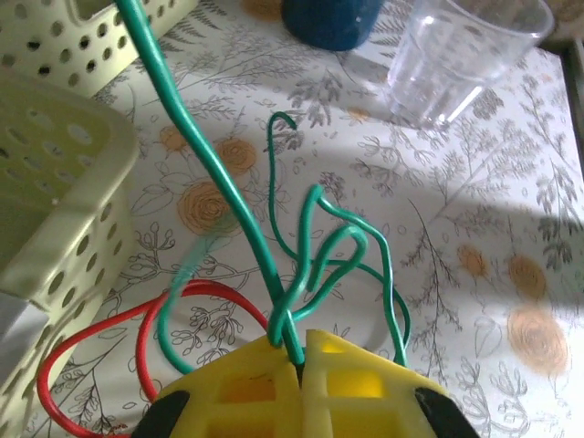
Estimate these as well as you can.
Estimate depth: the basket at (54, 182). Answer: 158mm
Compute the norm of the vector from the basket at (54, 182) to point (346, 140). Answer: 178mm
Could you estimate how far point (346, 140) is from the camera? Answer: 254mm
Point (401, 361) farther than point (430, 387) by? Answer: 115mm
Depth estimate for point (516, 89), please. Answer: 339mm
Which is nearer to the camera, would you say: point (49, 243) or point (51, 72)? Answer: point (49, 243)
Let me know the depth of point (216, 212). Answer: 202mm
